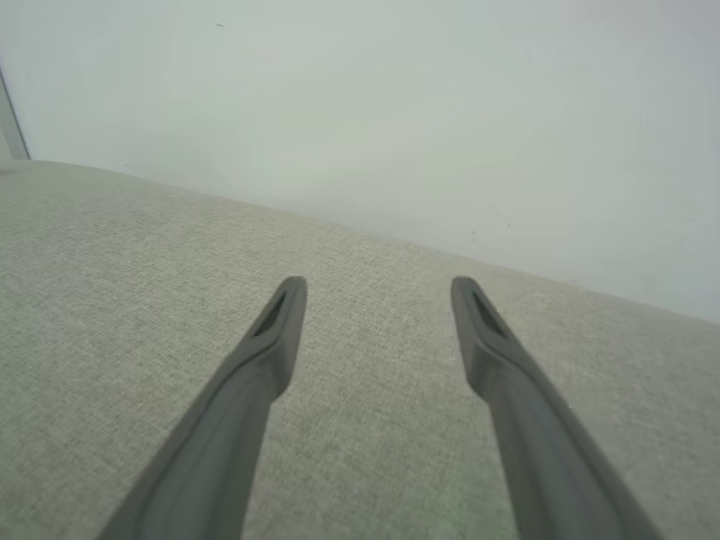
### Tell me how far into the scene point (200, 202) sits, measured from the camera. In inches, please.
13.6

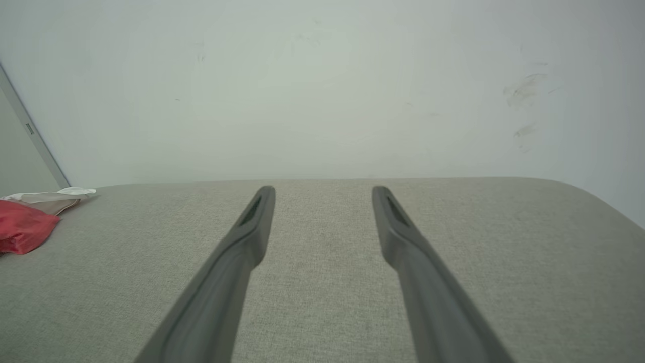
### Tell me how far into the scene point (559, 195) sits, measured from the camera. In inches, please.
14.1

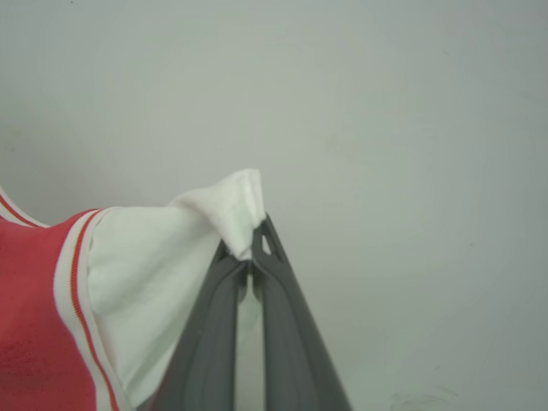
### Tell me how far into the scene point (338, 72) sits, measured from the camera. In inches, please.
11.6

